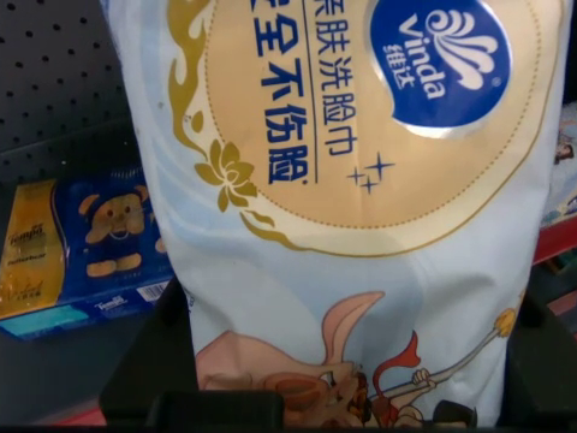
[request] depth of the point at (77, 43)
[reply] 41.4 cm.
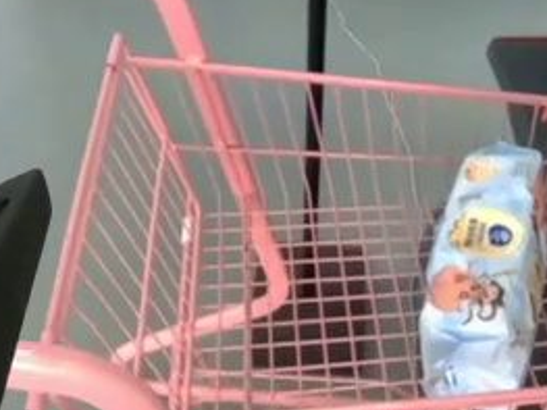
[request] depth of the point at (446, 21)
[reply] 201.4 cm.
